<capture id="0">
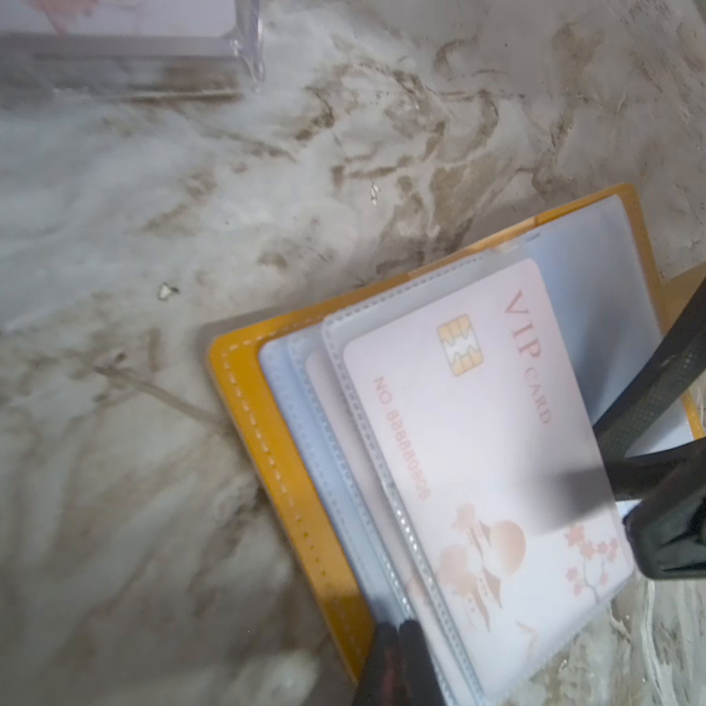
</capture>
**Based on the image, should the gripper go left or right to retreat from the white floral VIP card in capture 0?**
left

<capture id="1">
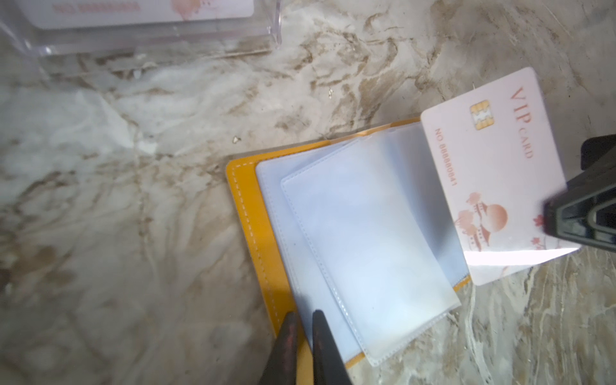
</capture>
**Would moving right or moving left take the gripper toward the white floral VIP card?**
right

